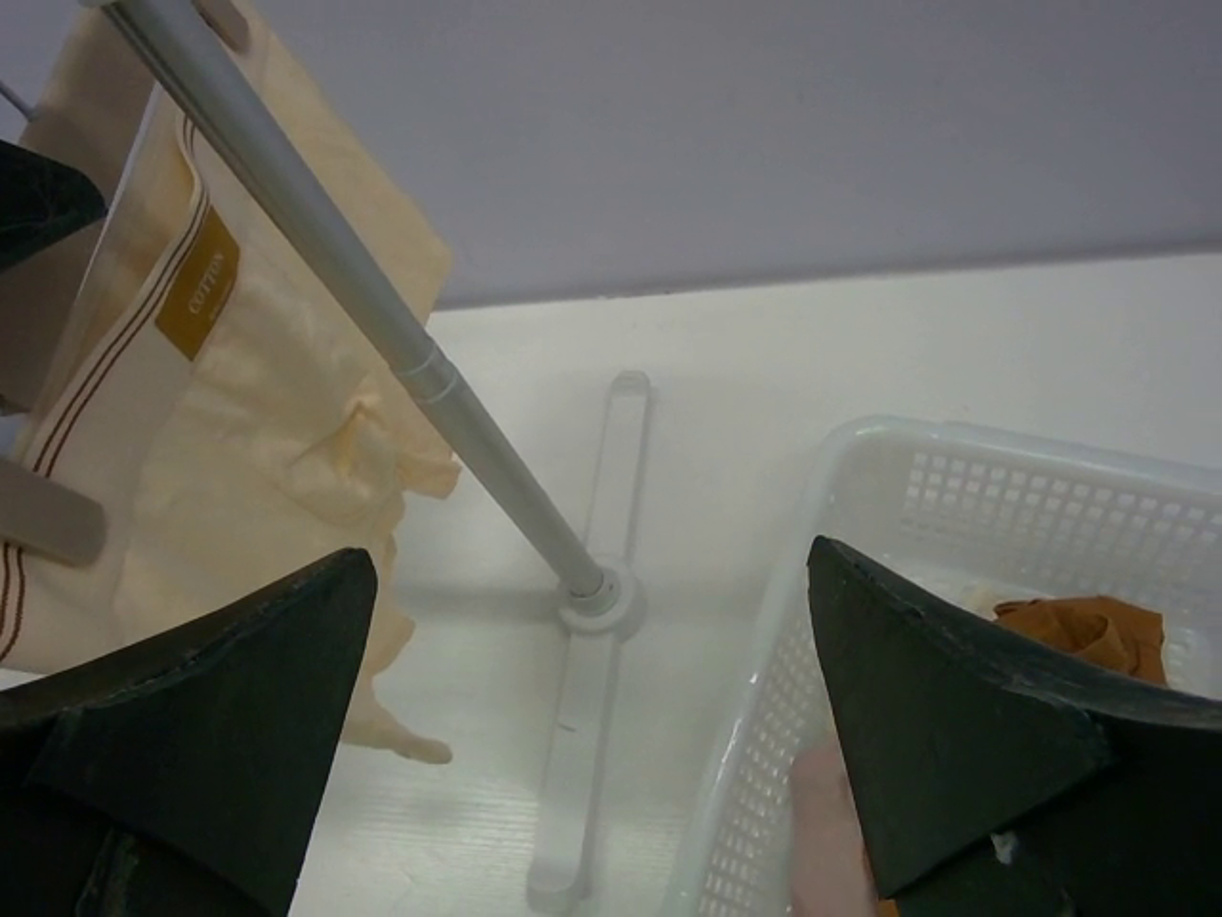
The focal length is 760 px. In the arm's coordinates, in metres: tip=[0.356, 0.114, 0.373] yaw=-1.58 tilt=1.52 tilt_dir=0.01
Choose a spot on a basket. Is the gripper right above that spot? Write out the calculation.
Basket: at (990, 516)
Where the gripper would land: (741, 830)
Offset right in the image: about 0.160 m
Offset up in the image: about 0.161 m
Image right, in the arm's axes = (cos(yaw), sin(yaw)) = (cos(-1.58), sin(-1.58)) = (-0.009, -1.000)
Image up, in the arm's axes = (-sin(yaw), cos(yaw)) = (1.000, -0.009)
Move = offset right * image right + offset up * image up = 0.160 * (-0.009, -1.000) + 0.161 * (1.000, -0.009) = (0.160, -0.161) m
New position = tip + move = (0.356, 0.114) + (0.160, -0.161) = (0.516, -0.047) m
Length of the move = sqrt(0.160^2 + (-0.161)^2) = 0.227 m
Lined up (within 0.02 m)? 0.227 >= 0.02, so no
